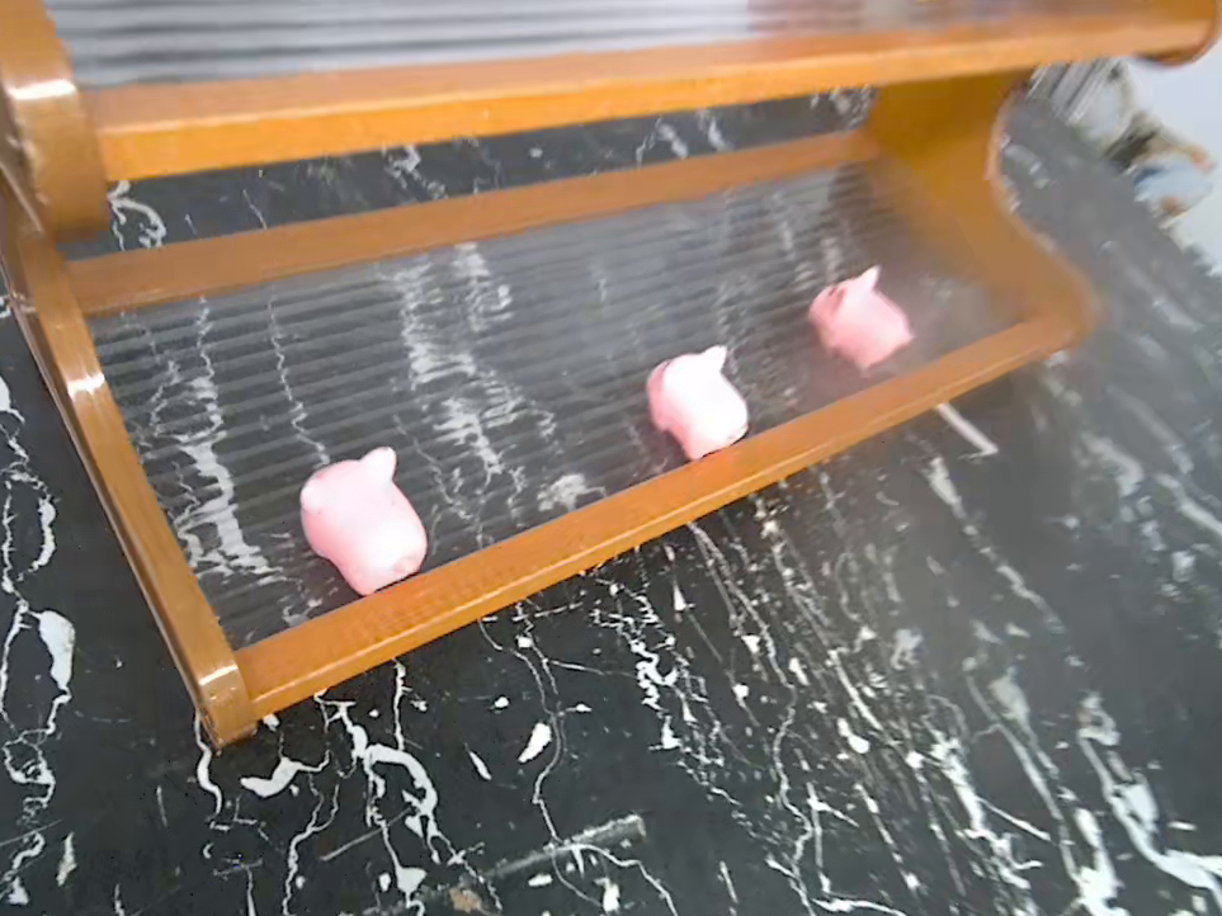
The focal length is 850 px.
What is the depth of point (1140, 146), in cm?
72.5
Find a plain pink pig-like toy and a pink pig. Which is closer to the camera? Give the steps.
Plain pink pig-like toy: at (855, 319), depth ~ 40.9 cm
Pink pig: at (364, 529), depth ~ 26.5 cm
Compare the depths: 26.5 < 40.9
Closer to the camera: pink pig
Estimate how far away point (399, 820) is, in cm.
26.0
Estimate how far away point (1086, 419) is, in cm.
48.2
